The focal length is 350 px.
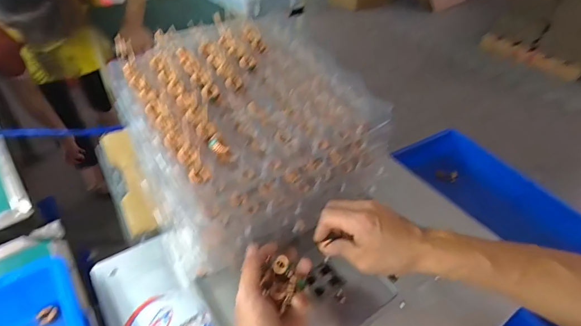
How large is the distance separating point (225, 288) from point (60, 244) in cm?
26.7

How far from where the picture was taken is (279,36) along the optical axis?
55.12 inches

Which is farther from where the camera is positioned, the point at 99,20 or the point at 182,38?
the point at 99,20

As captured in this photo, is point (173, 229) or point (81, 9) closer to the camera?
point (173, 229)

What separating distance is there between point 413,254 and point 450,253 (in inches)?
1.48

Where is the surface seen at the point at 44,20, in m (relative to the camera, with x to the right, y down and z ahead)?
(-0.552, -0.320, 0.769)

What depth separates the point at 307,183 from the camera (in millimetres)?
455

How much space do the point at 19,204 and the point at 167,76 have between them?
35.1 centimetres

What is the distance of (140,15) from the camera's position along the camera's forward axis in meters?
1.110

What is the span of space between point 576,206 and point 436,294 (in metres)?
2.329

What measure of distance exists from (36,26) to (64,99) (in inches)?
24.55

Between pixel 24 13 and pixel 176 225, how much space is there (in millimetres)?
622

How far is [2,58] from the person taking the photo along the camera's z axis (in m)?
0.935

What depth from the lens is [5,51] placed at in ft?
3.075

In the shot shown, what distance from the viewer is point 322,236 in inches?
16.36

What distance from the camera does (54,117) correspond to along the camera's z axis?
3.924ft

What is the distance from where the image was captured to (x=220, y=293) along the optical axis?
44.9 cm

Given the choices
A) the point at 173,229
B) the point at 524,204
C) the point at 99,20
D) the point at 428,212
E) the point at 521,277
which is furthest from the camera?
the point at 99,20

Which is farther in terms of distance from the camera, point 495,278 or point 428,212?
point 428,212

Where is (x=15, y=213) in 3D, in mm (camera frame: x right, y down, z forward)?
(-444, 81, 557)

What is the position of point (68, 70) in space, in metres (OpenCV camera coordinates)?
(-0.832, -0.346, 1.286)

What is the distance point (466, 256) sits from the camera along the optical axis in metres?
0.364

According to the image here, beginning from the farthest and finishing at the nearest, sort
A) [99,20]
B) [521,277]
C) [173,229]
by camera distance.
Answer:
[99,20]
[173,229]
[521,277]
